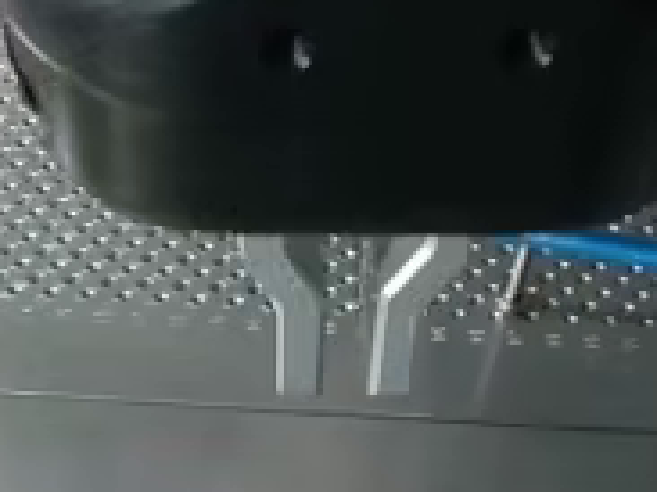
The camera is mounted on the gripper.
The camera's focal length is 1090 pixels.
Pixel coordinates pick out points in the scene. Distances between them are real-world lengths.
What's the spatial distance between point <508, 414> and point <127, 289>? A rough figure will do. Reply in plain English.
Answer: The 3D distance between point <508, 414> and point <127, 289> comes to 21 cm.
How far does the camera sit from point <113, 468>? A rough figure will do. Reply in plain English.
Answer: Point <113, 468> appears at a camera distance of 51 cm.
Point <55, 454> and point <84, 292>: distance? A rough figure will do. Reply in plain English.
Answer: Taking depth into account, point <55, 454> and point <84, 292> are 11 cm apart.
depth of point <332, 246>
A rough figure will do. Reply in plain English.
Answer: From the viewpoint of this photo, point <332, 246> is 62 cm away.
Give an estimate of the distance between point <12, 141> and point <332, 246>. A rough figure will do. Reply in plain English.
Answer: Taking depth into account, point <12, 141> and point <332, 246> are 21 cm apart.
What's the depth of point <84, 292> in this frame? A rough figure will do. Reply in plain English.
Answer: The estimated depth of point <84, 292> from the camera is 58 cm.
